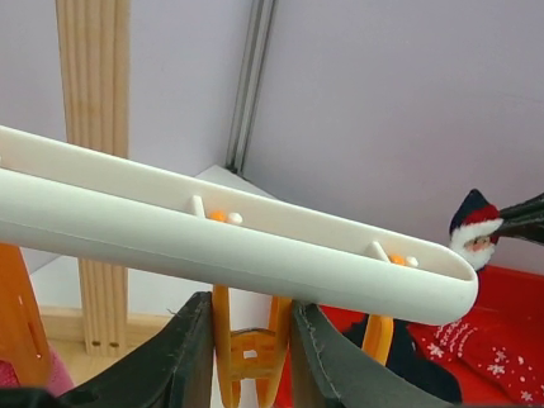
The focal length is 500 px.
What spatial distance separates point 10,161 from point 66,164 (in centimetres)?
1.1

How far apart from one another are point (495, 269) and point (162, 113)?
55.7cm

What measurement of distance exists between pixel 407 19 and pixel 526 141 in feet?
0.783

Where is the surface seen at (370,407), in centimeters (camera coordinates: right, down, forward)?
(1.4, 2.8, 6.8)

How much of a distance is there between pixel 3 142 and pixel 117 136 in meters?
0.306

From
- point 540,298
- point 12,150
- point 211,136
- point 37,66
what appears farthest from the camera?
point 211,136

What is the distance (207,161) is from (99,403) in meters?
0.891

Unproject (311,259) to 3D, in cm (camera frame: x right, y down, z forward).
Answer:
(0.9, 1.3, 11.3)

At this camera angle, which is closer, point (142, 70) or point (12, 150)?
point (12, 150)

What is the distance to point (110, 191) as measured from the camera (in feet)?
0.363

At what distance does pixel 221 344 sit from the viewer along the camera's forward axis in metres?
0.138

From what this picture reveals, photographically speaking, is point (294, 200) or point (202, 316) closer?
point (202, 316)

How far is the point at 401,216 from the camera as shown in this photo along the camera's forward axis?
34.09 inches

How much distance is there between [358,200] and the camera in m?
0.900

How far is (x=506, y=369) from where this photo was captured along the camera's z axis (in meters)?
0.677

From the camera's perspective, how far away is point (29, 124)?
55.5cm

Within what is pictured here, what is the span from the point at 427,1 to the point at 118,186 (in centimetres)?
69.9

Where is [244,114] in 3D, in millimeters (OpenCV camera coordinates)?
(-53, -164, 932)

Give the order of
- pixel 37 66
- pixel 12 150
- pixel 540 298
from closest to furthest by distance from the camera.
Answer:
pixel 12 150 < pixel 37 66 < pixel 540 298

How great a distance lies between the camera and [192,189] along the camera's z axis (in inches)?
4.57

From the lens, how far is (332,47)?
805mm

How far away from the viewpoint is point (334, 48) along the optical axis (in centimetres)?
80.4

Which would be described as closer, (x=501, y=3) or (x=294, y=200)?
(x=501, y=3)
